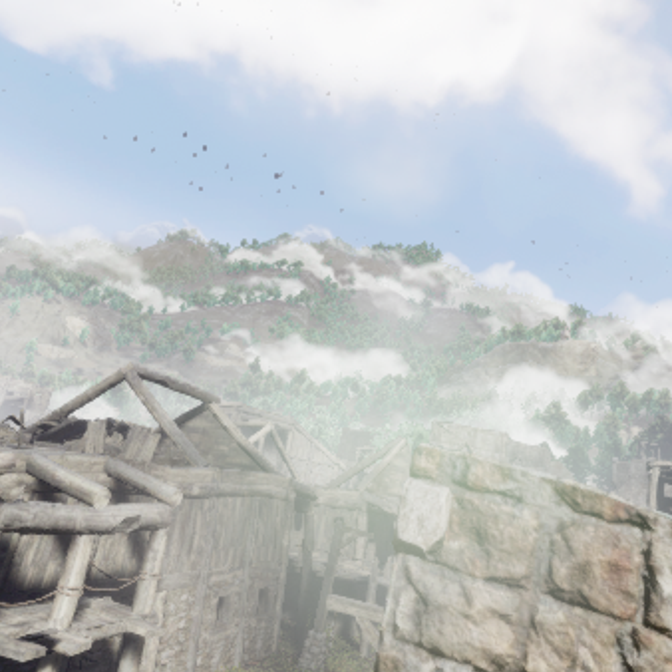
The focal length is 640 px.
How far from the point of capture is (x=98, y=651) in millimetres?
17963

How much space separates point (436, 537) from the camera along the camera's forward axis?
10.4 feet

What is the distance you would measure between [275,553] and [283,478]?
261cm

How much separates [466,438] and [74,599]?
3988 centimetres

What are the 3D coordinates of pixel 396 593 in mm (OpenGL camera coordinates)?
(317, -1194, -3217)

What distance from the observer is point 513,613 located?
2.99 meters

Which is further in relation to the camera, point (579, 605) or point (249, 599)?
point (249, 599)

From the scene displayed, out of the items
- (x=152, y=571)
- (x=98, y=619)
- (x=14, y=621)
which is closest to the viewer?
(x=14, y=621)

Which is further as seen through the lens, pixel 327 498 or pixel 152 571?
pixel 327 498

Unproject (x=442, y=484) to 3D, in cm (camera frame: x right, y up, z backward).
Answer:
(55, -71, -324)

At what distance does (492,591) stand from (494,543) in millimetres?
198

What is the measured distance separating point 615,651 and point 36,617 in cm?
1455

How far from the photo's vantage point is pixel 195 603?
69.7 ft

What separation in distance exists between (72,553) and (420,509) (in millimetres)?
13137

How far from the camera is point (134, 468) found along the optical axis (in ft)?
57.5

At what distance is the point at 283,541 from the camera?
2567cm

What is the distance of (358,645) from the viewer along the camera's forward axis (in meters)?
27.7

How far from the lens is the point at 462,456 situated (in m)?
3.24

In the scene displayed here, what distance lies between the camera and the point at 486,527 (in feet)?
10.2

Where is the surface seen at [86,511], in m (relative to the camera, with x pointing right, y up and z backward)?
(-5.05, -3.52, -14.60)

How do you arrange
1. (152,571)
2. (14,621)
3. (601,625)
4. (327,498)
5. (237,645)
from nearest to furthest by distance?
(601,625) < (14,621) < (152,571) < (237,645) < (327,498)

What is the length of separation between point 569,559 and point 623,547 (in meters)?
0.24
